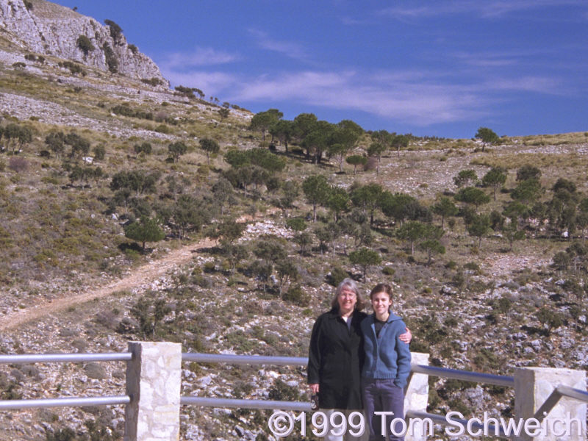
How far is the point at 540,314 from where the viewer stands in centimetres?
2200

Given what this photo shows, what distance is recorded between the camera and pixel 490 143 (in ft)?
225

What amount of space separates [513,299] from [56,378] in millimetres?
19372

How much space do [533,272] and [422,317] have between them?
905 cm

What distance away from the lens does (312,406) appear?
4.20 m

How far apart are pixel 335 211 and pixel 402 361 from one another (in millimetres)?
30864

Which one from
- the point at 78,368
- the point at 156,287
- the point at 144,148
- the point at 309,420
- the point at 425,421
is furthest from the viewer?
the point at 144,148

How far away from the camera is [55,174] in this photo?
31.8 meters

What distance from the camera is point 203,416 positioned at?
12.5m

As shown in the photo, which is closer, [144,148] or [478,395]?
[478,395]

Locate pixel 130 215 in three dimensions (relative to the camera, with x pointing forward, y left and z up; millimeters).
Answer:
(27812, 8607, 251)

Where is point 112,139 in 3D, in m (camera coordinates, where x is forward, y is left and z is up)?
(44.50, 15.32, 6.84)

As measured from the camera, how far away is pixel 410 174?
50.4 m

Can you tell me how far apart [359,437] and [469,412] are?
43.4ft

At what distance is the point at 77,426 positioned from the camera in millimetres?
11227

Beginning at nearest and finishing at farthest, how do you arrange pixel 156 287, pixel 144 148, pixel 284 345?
pixel 284 345, pixel 156 287, pixel 144 148

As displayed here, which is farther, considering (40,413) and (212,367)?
(212,367)

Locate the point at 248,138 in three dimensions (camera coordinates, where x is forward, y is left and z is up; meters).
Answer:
(60.19, 5.15, 9.33)

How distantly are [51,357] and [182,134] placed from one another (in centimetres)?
5336

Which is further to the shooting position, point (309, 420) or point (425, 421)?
point (309, 420)

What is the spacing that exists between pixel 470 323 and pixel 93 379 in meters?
15.1

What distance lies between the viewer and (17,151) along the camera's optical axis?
35531mm

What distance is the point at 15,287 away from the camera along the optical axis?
1941 centimetres
